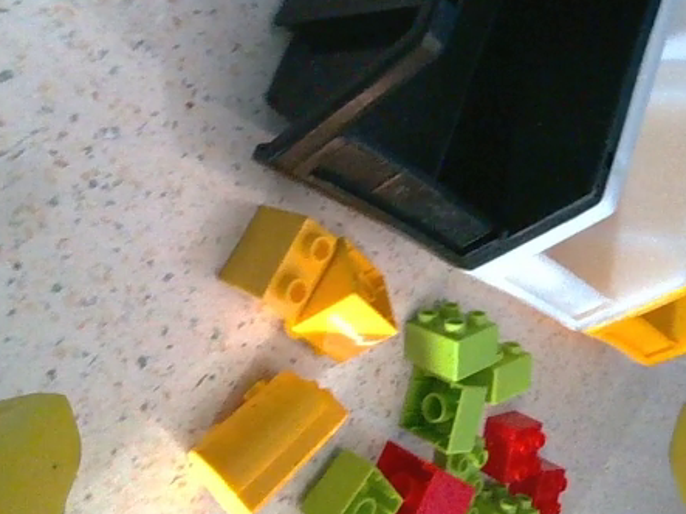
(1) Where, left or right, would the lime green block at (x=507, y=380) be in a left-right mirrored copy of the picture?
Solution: left
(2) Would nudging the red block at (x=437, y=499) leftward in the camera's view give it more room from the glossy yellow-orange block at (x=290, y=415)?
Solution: no
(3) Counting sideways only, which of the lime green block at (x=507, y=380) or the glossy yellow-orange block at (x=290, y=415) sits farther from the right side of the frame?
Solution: the glossy yellow-orange block
